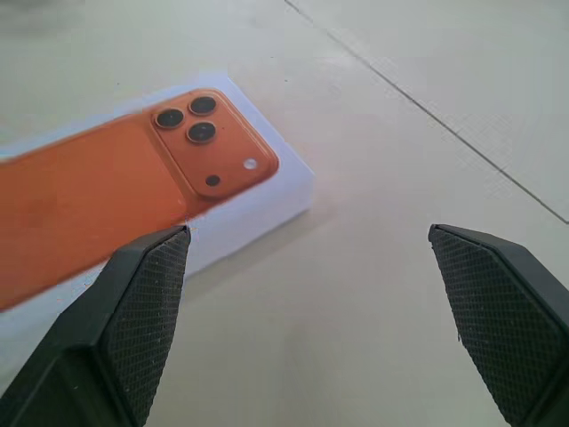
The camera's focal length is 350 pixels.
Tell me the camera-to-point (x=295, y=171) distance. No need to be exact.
176 millimetres
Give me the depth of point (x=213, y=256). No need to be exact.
173 millimetres
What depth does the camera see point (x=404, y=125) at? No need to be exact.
239 millimetres
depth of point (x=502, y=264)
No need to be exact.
72 millimetres
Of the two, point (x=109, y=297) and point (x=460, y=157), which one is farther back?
Point (x=460, y=157)
